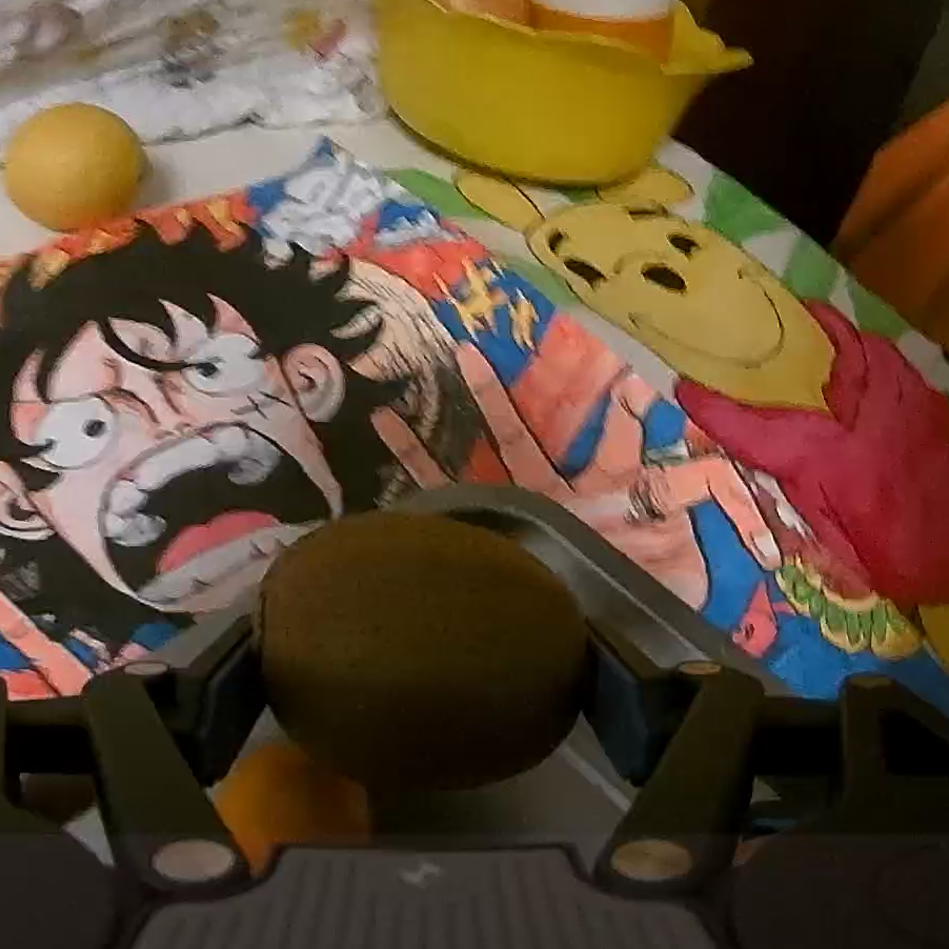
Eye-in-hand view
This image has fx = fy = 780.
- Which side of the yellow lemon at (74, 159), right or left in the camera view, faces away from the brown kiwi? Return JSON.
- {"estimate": "left"}
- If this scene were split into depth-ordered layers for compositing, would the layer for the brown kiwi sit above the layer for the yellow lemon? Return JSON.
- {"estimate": "yes"}
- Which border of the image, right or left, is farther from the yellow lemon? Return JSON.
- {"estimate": "right"}
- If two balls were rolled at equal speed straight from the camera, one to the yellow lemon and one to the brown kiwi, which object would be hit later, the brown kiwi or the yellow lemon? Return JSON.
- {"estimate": "the yellow lemon"}
